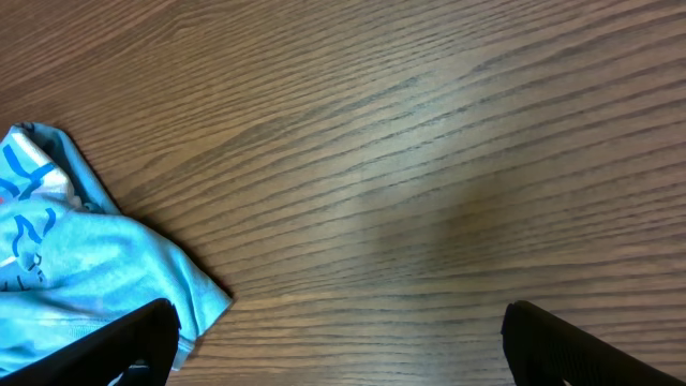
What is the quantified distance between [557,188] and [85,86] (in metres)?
0.35

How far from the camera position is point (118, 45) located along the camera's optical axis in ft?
0.87

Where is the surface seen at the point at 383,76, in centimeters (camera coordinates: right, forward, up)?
(2.7, 21.3, 7.0)

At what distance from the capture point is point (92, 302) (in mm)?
259

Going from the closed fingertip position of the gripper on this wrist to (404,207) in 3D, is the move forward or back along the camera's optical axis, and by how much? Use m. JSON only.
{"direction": "forward", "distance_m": 0.121}

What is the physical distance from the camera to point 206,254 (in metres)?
0.26

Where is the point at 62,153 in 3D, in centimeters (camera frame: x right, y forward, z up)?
(-22.4, 27.8, 3.0)

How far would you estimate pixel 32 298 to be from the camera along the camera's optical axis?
10.42 inches

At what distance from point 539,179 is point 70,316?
0.34m

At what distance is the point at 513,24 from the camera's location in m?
0.19

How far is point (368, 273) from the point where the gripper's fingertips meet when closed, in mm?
133

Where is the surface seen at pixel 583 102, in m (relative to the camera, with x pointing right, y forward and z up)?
(0.131, 0.185, 0.048)

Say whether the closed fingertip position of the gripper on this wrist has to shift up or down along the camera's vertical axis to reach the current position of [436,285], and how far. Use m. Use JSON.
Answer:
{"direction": "down", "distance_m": 0.023}

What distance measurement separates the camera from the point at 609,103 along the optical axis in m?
0.18

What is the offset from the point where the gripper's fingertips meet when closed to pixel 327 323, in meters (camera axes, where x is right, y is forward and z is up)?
(-0.008, 0.141, -0.055)

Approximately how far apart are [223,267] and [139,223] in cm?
6.7

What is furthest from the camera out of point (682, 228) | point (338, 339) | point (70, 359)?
point (338, 339)

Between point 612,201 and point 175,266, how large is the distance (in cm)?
27.5

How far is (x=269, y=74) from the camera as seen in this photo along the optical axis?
9.16 inches

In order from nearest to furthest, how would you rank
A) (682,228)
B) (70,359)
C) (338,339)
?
1. (70,359)
2. (682,228)
3. (338,339)

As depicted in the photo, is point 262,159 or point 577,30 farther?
point 262,159

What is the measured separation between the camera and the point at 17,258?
0.28m

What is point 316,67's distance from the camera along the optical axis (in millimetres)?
223

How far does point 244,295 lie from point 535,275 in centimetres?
19.1

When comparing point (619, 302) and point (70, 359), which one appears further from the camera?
point (619, 302)

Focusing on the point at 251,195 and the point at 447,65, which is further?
the point at 251,195

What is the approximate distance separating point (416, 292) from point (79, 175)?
0.27 m
